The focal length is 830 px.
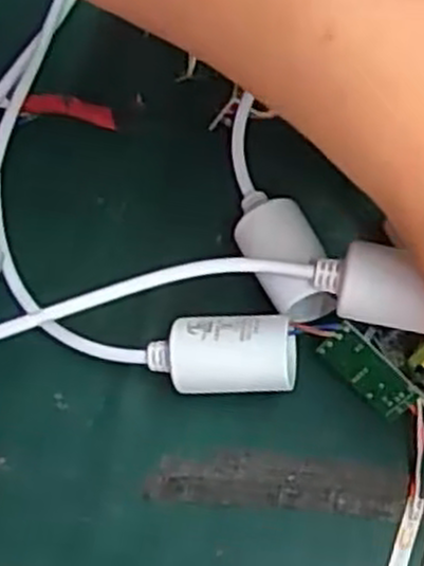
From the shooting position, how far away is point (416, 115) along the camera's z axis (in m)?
0.228

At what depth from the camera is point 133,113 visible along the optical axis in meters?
0.375

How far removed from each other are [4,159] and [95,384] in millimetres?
106

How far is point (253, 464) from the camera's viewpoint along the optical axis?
30.2 cm

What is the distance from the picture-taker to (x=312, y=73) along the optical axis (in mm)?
239

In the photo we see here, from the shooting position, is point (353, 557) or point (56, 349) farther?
point (56, 349)

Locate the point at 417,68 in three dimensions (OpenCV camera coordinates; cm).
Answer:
(5.6, -5.8, 23.0)

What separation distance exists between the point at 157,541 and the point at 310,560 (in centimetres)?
5.5

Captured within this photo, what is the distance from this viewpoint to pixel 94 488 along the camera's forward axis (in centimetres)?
30.4

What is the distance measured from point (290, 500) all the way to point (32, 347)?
0.115m

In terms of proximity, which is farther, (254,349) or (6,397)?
(6,397)

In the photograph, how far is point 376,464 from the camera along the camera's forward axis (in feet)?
0.982

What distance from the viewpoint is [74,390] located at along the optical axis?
1.052ft

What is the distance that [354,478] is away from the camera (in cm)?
29.8

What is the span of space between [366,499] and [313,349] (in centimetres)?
5.9

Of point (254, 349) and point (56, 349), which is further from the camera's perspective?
point (56, 349)

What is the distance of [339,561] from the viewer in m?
0.284

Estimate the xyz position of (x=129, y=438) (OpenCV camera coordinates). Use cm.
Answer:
(-3.1, 5.8, 31.1)

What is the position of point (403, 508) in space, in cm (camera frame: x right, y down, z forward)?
(6.8, 8.0, 28.8)

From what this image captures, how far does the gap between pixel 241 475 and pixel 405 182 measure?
127 mm

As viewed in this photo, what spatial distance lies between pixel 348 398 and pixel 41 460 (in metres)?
0.117
